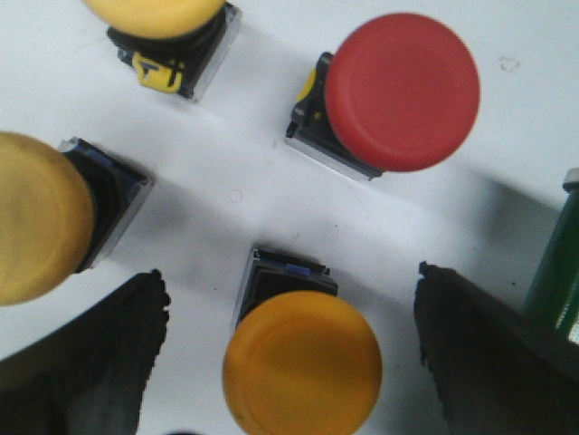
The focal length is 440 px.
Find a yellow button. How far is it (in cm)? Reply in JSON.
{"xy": [302, 364], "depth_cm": 10.5}
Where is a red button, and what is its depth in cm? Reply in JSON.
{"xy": [403, 88], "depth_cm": 10.8}
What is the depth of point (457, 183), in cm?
19.1
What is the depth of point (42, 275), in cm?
9.8
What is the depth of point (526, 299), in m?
0.135
